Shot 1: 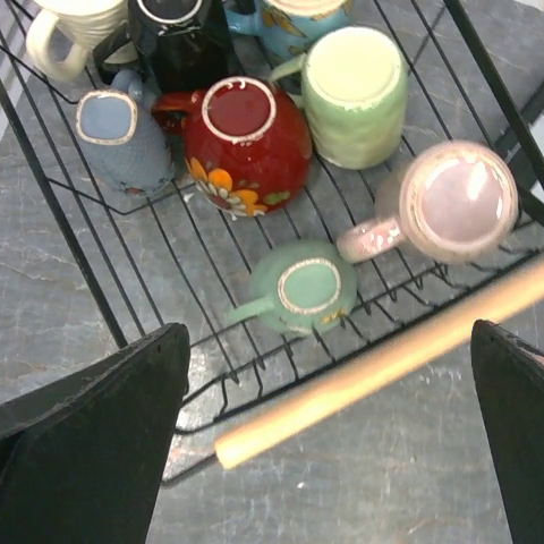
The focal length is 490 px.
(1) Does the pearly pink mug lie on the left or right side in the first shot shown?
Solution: right
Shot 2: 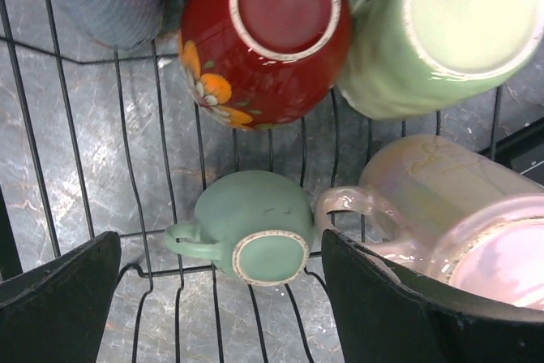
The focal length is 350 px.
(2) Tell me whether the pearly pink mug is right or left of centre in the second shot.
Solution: right
